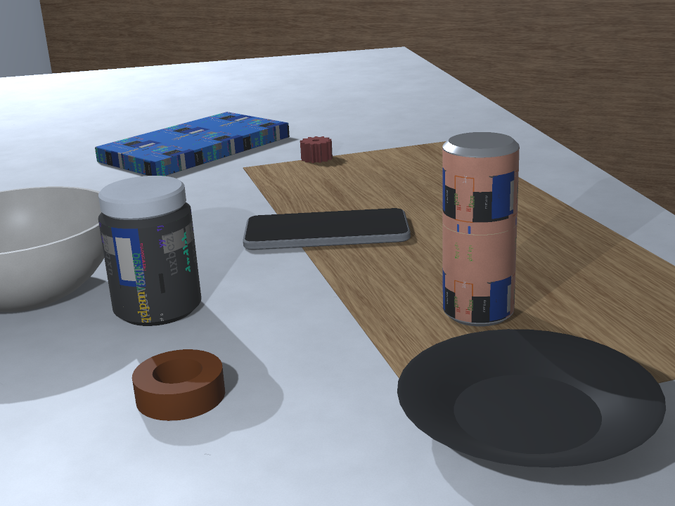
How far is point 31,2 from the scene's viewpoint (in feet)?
13.907

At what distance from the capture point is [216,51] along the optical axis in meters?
3.963

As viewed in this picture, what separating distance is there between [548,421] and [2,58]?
4104 millimetres

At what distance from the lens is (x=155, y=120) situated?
1308 millimetres

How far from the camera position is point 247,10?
3.821 meters

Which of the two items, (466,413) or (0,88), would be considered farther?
(0,88)

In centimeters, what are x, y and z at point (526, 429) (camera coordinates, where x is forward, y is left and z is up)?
(51.0, -11.0, -10.2)

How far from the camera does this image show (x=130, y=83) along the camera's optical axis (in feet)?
5.207

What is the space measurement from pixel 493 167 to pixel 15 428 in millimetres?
351

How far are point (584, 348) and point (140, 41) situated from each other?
3.860 meters

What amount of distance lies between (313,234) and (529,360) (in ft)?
0.957

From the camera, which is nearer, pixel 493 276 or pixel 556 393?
pixel 556 393

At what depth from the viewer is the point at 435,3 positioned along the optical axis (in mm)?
3458

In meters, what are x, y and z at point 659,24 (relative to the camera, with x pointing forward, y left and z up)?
(3.141, -1.155, 0.820)

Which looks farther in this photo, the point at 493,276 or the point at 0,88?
the point at 0,88

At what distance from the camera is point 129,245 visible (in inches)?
25.14

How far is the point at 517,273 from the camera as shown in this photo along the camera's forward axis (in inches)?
28.61
